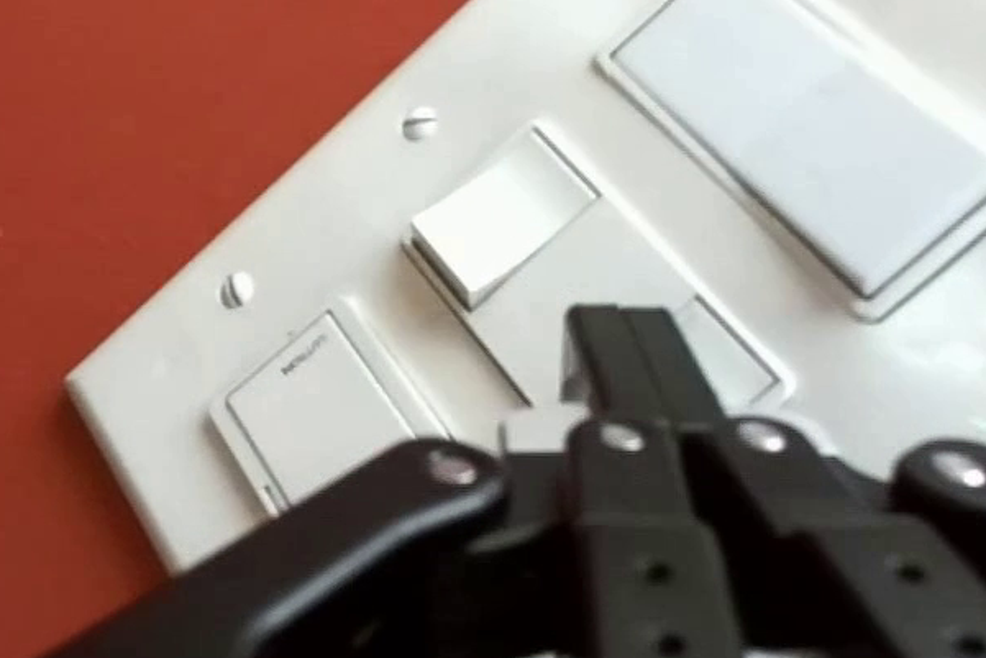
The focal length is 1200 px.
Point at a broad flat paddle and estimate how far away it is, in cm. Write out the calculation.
Location: (819, 127)
Opposite edges: (749, 195), (887, 48)
Size in the image = sqrt((887 - 749)**2 + (195 - 48)**2) = 202 px
True size ~ 3.1 cm
Distance = focal length * true size / size in the image = 1200 * 3.1 / 202 = 18.4 cm
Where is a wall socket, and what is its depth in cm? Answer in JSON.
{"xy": [678, 199], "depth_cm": 19.1}
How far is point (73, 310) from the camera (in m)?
0.238
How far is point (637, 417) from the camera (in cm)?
13.3
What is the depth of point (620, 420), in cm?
13.0
